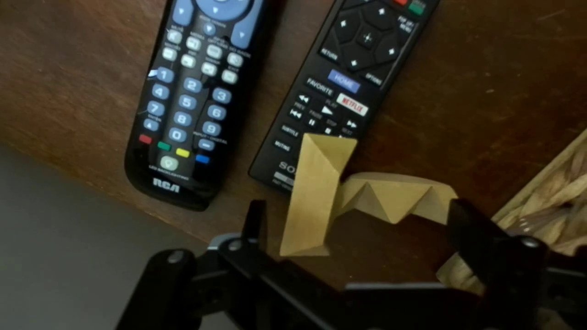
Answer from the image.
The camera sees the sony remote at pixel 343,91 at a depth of 170 millimetres.
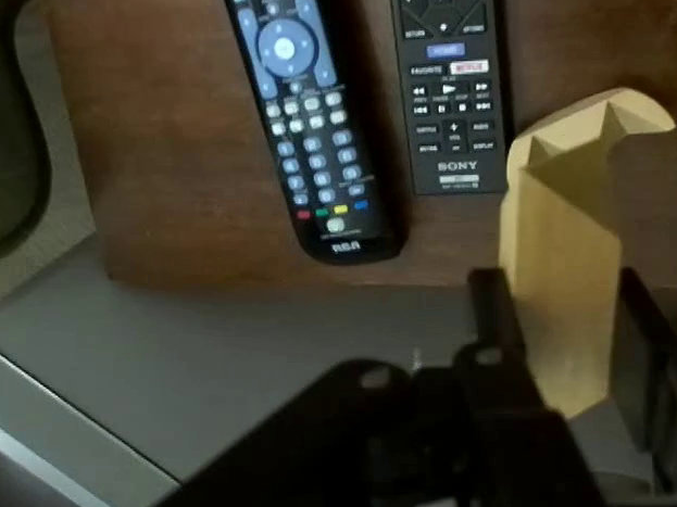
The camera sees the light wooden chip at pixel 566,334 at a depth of 162 millimetres.
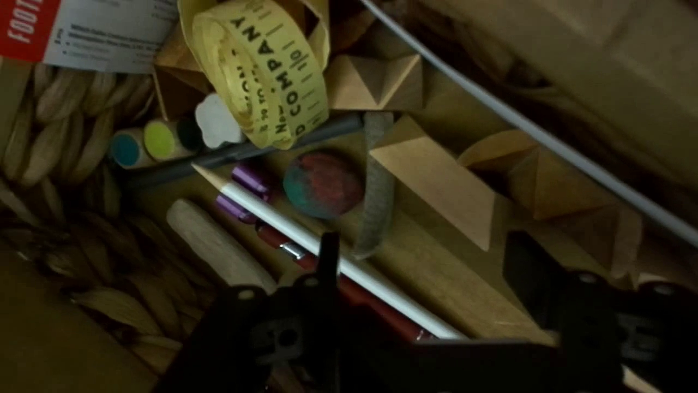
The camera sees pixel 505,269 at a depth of 167 millimetres.
